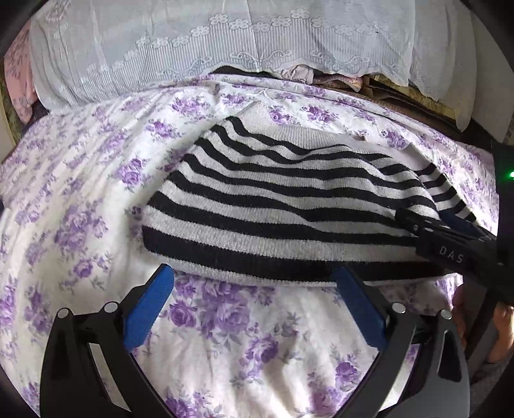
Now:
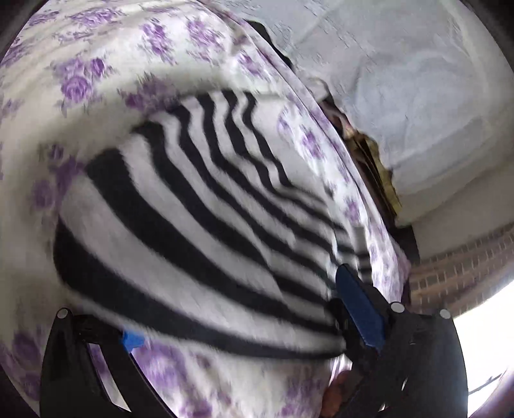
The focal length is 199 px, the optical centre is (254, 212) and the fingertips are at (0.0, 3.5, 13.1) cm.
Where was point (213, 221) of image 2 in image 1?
[232, 198]
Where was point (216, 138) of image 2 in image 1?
[225, 156]
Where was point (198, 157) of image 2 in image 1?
[213, 172]
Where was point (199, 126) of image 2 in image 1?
[206, 157]
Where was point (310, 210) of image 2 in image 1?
[327, 156]
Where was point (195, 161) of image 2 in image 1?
[213, 175]
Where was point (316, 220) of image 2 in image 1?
[337, 160]
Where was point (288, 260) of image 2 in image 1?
[318, 197]
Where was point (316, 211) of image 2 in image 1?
[334, 154]
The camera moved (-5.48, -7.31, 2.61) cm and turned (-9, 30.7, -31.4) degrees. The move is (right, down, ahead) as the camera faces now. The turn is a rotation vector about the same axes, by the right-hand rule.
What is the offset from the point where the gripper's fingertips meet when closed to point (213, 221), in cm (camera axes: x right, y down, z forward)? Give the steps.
Match in image 1: (232, 198)
Lens distortion: small
With the camera's turn undone = (232, 198) rotated by (9, -30.7, 31.4) degrees = (133, 114)
Disparity in y = 114 - 221 = -107 px
Pixels from centre = 114 - 212 = -98 px
Depth = (focal length * move down - pixels from centre * move ahead) / disparity = (199 * (-7.31) - (-98) * 2.61) / (-107) = (-1454.69 - (-255.78)) / (-107) = -1198.91 / (-107) = 11.2 cm
Right of the camera = (x - centre x) * depth / focal length = (213 - 254) * 11.2 / 199 = -2.3 cm
Down from the camera = (y - centre y) * depth / focal length = (221 - 212) * 11.2 / 199 = 0.5 cm
From the fingertips = (right, down, depth) - fingertips = (-2.3, 0.5, 11.2) - (0.0, 3.5, 13.1) = (-2.3, -3.0, -1.9) cm
Between the fingers? no
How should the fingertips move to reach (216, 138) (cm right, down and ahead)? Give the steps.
Match in image 1: (225, 156)
Lens distortion: small
With the camera's turn undone = (225, 156) rotated by (9, -30.7, 31.4) degrees = (152, 62)
Disparity in y = 62 - 138 = -76 px
Pixels from centre = 62 - 212 = -150 px
Depth = (focal length * move down - pixels from centre * move ahead) / disparity = (199 * (-7.31) - (-150) * 2.61) / (-76) = (-1454.69 - (-391.5)) / (-76) = -1063.19 / (-76) = 14.0 cm
Right of the camera: about -2.8 cm
Down from the camera: about -5.5 cm
From the fingertips = (right, down, depth) - fingertips = (-2.8, -5.5, 14.0) - (0.0, 3.5, 13.1) = (-2.8, -9.0, 0.9) cm
Between the fingers? no
